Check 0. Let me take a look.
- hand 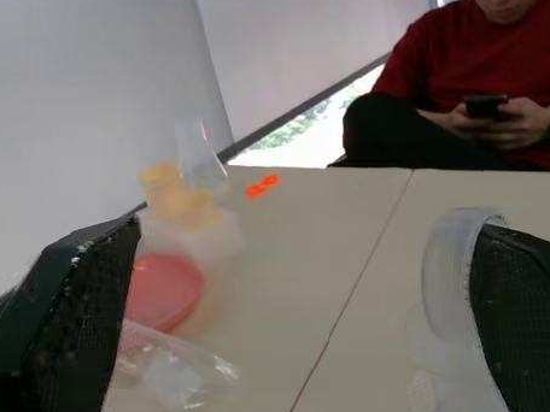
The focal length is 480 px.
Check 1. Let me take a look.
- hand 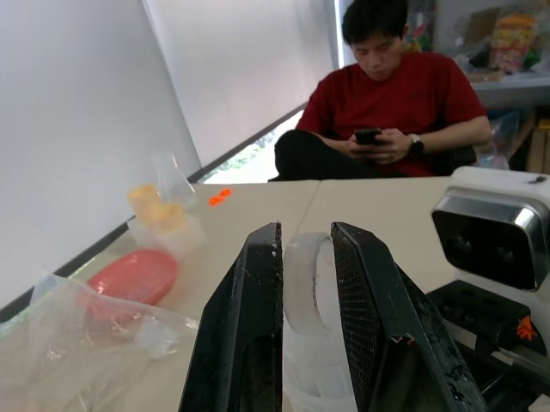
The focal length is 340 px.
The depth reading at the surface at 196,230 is 59 centimetres.
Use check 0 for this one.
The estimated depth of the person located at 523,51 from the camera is 104 centimetres.
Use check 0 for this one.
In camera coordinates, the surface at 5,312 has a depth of 6 centimetres.
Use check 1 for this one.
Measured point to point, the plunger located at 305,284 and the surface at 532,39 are 180 centimetres apart.
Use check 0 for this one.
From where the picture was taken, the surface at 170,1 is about 92 centimetres away.
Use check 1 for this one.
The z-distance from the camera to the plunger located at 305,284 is 10 centimetres.
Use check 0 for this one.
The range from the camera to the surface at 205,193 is 59 centimetres.
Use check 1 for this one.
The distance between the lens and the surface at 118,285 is 50 centimetres.
